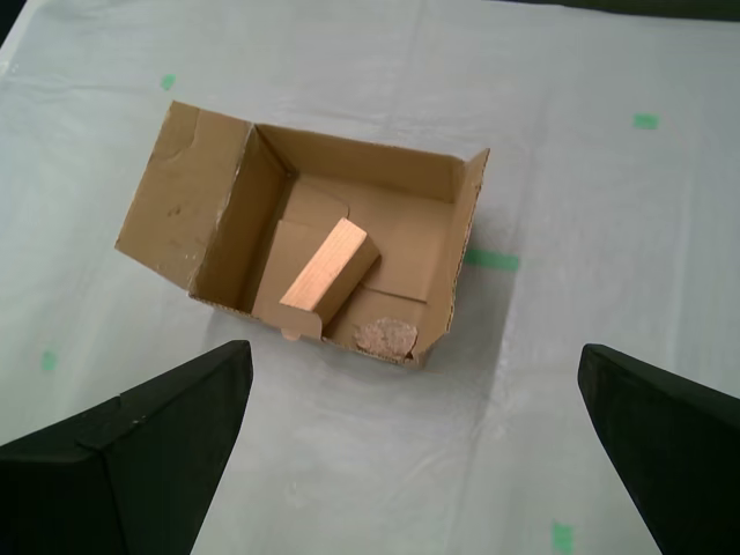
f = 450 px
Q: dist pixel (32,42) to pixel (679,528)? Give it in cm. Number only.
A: 102.1
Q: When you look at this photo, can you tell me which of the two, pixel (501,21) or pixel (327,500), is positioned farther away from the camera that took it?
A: pixel (501,21)
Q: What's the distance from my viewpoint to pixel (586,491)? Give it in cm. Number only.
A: 43.1
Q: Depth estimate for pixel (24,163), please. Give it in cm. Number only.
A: 67.8
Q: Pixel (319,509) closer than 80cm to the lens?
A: yes
